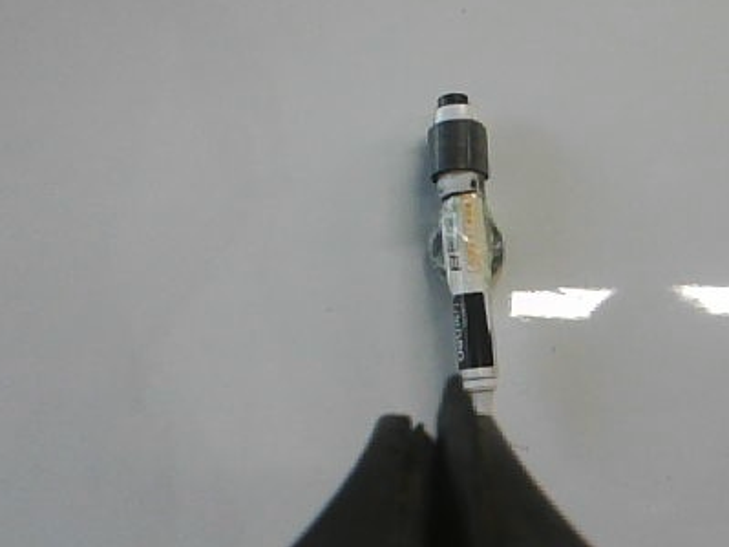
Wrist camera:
lens-to-marker @ [464, 251] distance:
0.342 m
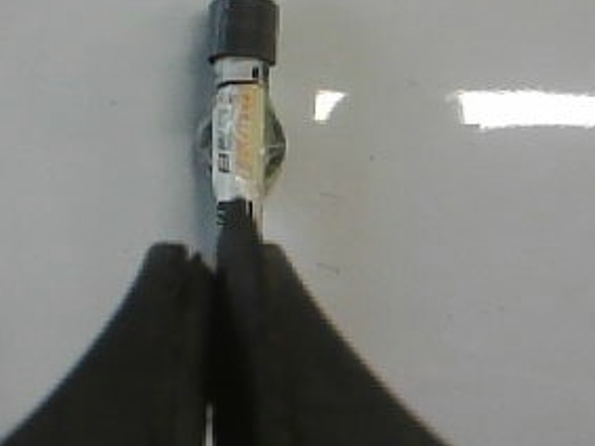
lens-to-surface at [272, 226] distance:
0.364 m
